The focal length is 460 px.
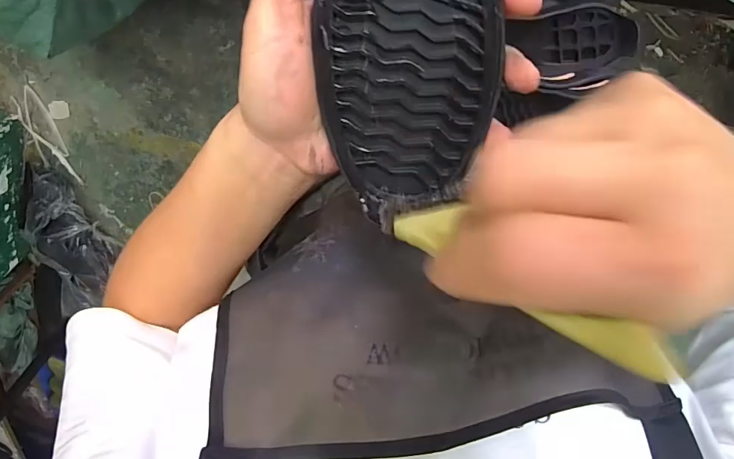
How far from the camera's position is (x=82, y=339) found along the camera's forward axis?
10.60 inches

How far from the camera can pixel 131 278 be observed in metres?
0.29

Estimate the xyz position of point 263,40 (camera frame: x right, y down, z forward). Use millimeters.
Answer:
(-43, -78, 177)

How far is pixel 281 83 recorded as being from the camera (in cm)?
18.7

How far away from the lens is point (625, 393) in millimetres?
202

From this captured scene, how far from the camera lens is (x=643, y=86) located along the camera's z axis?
114 mm

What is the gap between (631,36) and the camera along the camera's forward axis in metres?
0.33

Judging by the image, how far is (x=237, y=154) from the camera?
0.747 feet

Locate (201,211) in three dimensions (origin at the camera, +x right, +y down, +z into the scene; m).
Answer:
(-0.094, -0.009, 0.251)

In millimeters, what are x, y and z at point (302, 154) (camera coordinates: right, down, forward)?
(-32, -37, 223)

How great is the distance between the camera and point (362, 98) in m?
0.20

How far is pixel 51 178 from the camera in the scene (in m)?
1.11
